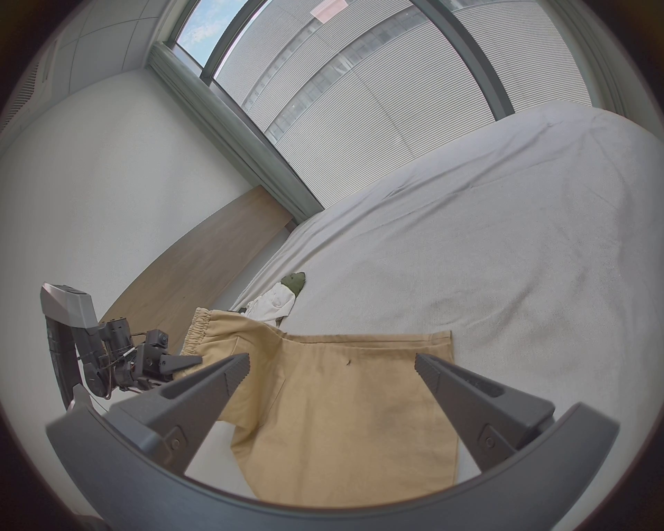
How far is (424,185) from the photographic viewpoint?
47.6 cm

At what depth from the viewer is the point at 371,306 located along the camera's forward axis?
278 millimetres

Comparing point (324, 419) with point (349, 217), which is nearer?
point (324, 419)

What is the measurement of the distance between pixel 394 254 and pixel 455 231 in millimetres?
119

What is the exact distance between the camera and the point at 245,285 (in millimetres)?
1045

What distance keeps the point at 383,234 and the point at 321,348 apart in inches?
11.54

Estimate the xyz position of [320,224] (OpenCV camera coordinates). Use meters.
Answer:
(-0.055, -0.215, 0.920)

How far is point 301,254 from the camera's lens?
2.472 ft

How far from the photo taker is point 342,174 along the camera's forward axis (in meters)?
1.157

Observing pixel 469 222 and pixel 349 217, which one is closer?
pixel 469 222

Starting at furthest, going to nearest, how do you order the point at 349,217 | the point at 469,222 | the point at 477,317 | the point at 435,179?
the point at 349,217, the point at 435,179, the point at 469,222, the point at 477,317

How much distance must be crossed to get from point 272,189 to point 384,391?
1.431 meters

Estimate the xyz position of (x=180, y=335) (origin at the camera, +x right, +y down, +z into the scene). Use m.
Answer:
(-0.750, 0.341, 0.696)

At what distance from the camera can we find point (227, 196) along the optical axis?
1.161 metres

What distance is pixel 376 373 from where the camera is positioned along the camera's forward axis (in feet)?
0.602

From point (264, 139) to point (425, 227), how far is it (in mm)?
1372

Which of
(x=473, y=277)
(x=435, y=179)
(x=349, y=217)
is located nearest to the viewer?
(x=473, y=277)

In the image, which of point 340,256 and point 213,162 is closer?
point 340,256

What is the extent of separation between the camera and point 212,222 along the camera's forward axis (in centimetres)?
98.3

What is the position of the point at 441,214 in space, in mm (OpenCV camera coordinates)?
(223, -104, 320)

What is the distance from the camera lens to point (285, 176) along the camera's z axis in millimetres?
1198

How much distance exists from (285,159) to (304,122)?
319 millimetres

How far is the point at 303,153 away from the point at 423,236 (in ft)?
3.871
